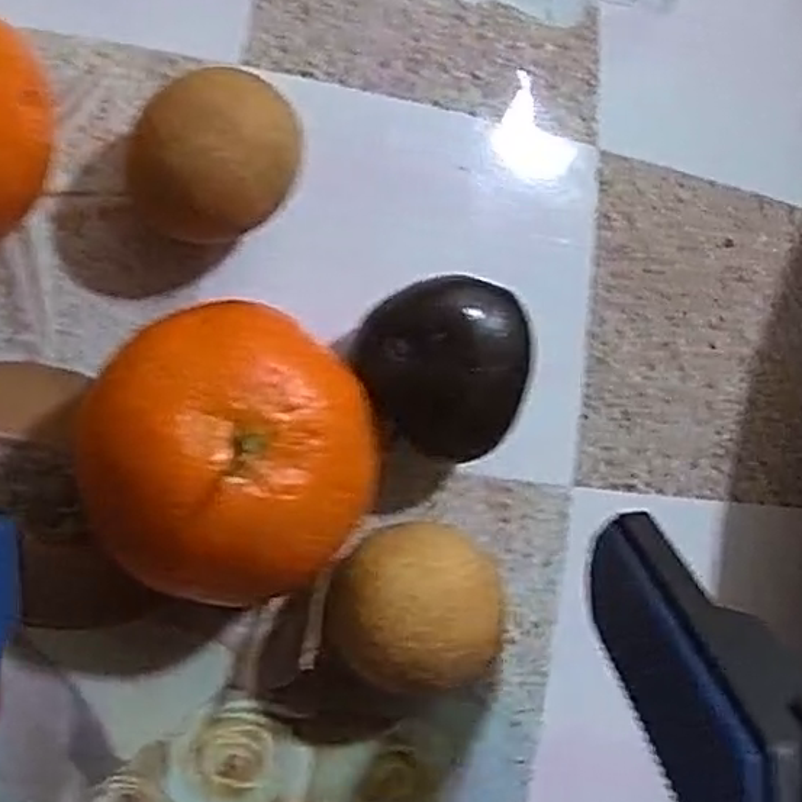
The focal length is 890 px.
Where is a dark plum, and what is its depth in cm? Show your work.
Position in the image: (448, 363)
Endpoints: (410, 284), (493, 450)
Size in pixels = sqrt((493 - 410)^2 + (450 - 284)^2) = 186 px
Real size: about 2.8 cm
Distance from the camera = focal length * real size / size in pixels = 890 * 2.8 / 186 = 13.4 cm
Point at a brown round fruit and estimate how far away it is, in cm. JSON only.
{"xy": [416, 606], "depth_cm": 11.6}
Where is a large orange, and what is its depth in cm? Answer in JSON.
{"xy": [225, 453], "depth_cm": 10.2}
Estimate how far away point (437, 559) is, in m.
0.12
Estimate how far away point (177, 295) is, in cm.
13.9
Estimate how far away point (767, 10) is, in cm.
17.4
